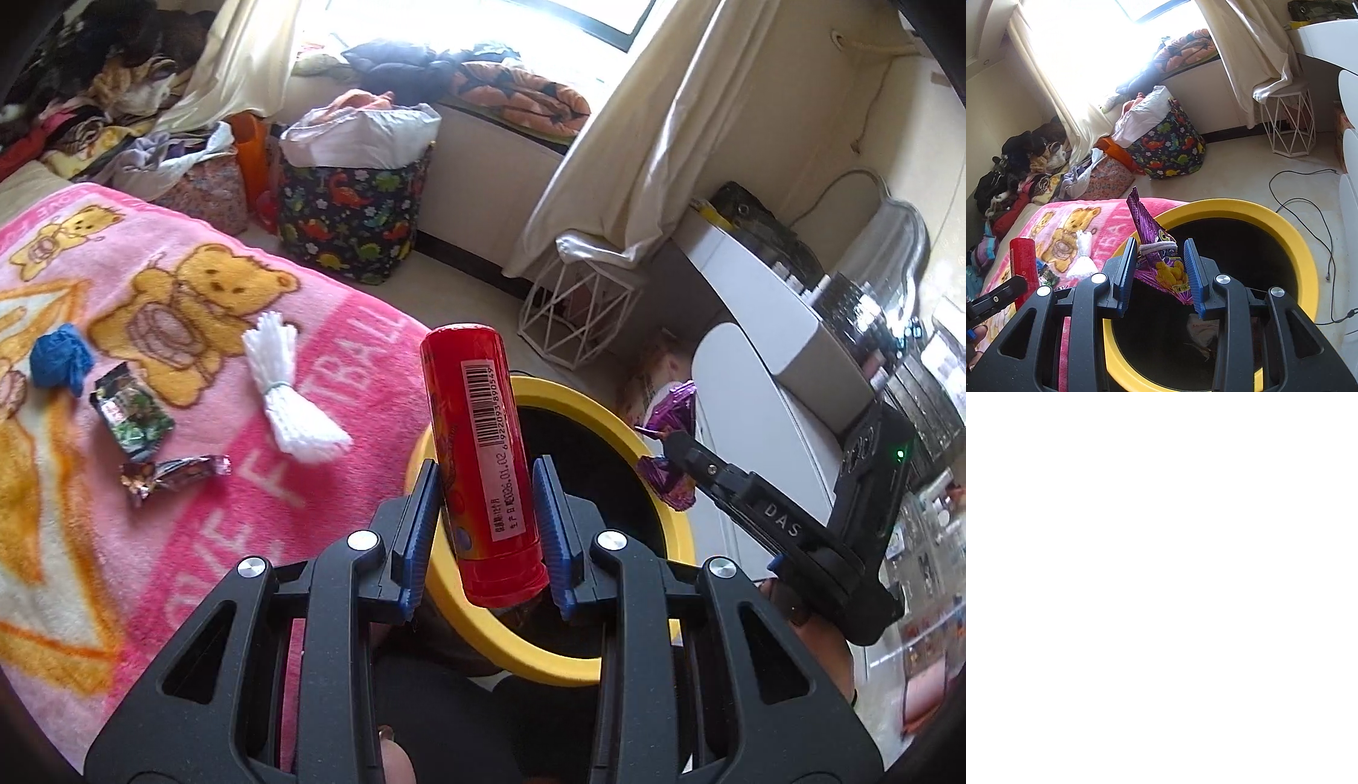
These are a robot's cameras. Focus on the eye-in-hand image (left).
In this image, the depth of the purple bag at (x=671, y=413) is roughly 21.2 cm.
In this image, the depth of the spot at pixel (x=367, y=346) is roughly 33.2 cm.
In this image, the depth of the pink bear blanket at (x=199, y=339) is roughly 26.0 cm.
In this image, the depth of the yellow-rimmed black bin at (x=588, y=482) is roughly 38.4 cm.
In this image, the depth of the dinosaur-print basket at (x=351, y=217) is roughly 101.4 cm.
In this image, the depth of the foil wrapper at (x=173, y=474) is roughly 16.7 cm.
